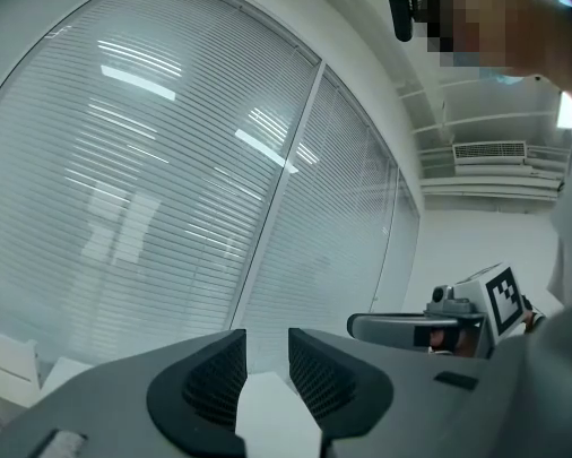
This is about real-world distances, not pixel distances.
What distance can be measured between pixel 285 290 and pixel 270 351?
0.288m

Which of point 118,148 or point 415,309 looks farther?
point 415,309

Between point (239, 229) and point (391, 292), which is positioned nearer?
point (239, 229)

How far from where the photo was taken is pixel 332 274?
2.806ft

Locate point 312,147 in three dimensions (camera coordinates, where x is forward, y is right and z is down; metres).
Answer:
(0.755, 0.125, -0.372)

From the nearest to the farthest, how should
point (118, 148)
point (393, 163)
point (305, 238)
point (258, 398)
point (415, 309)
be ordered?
1. point (118, 148)
2. point (258, 398)
3. point (305, 238)
4. point (393, 163)
5. point (415, 309)

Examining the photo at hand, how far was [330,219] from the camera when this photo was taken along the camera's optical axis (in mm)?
831

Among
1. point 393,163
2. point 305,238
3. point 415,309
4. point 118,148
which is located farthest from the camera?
point 415,309

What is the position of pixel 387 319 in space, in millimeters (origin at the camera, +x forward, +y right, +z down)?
(130, 92, 77)

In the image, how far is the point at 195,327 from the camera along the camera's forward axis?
448mm

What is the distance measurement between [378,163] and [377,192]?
9.30 inches

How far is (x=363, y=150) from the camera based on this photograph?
1049mm

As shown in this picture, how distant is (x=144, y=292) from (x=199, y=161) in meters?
0.419

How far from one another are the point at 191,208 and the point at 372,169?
1154 mm

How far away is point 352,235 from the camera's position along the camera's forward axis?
95.1cm

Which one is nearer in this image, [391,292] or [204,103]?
[204,103]

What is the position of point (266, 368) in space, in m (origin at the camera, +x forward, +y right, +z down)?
(0.615, -0.073, 0.621)

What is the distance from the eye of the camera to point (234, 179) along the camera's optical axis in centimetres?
53.5

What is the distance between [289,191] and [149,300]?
0.613 meters

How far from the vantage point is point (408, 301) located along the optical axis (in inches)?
70.53

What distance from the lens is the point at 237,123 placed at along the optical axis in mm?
534

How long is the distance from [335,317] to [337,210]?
591 mm

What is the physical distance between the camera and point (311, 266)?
0.757 meters
